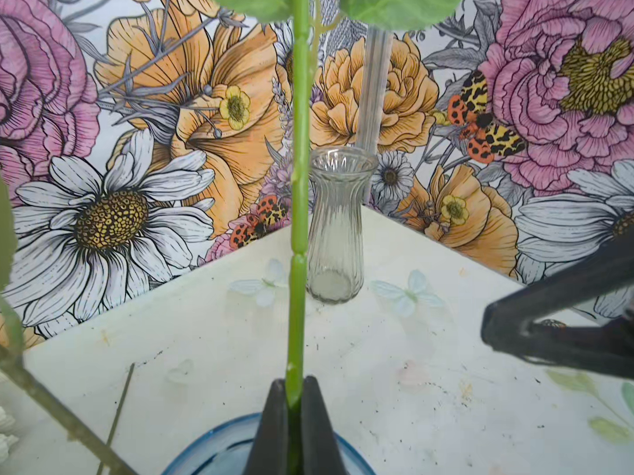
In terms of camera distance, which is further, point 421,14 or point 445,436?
point 445,436

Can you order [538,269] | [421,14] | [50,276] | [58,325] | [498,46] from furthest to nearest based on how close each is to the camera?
1. [538,269]
2. [498,46]
3. [58,325]
4. [50,276]
5. [421,14]

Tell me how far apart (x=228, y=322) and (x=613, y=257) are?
43.1 cm

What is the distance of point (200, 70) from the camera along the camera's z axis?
0.42m

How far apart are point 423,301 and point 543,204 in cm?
27.3

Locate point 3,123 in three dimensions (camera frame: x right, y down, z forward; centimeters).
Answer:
(-35.4, -12.0, 30.2)

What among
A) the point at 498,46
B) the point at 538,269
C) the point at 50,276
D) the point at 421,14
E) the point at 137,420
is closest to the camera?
the point at 421,14

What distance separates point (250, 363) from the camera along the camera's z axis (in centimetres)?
39.6

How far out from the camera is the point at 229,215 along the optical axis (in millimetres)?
568

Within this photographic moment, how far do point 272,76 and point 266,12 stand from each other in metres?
0.48

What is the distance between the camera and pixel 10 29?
0.28 m

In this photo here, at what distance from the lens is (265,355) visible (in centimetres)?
40.9

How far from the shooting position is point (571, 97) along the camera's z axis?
475 millimetres

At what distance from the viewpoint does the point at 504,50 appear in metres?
0.51

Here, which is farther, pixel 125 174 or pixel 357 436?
pixel 125 174

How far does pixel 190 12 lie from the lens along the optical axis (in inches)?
15.26

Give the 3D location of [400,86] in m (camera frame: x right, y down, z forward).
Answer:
(0.178, -0.308, 0.654)

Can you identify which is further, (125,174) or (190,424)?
(125,174)

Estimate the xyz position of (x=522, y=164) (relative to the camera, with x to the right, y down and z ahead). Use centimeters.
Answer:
(35.8, -12.1, 55.0)

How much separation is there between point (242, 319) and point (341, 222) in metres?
0.21

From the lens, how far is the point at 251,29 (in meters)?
0.45

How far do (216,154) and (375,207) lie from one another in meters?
0.47

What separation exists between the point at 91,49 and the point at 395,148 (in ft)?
1.96
